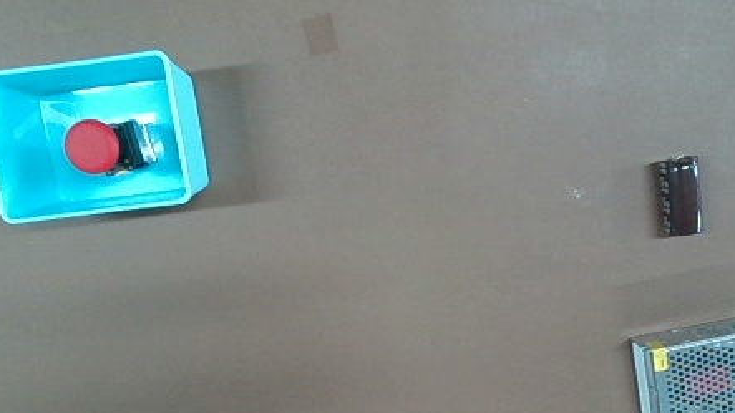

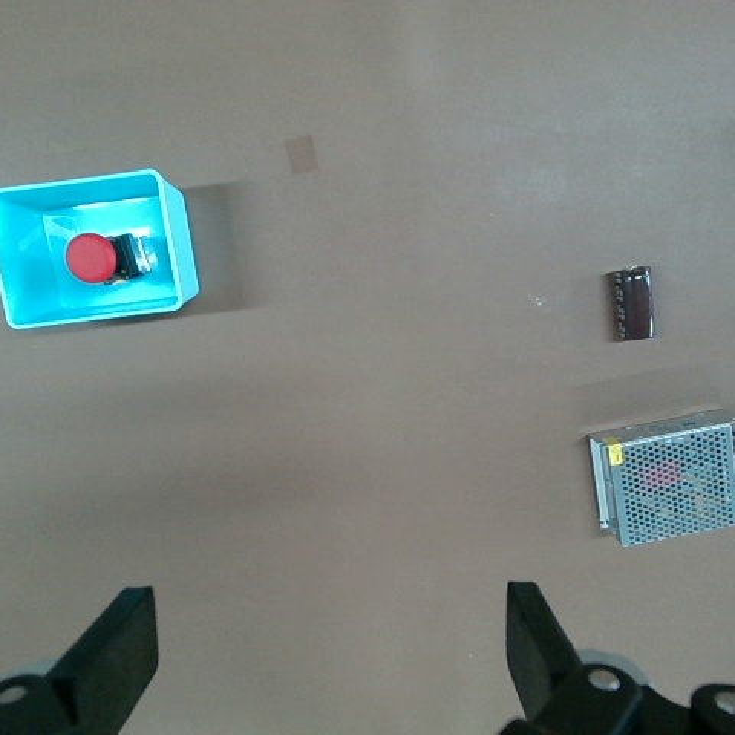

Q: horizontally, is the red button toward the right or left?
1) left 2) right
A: 1
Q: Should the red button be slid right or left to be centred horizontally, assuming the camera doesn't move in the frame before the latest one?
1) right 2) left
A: 1
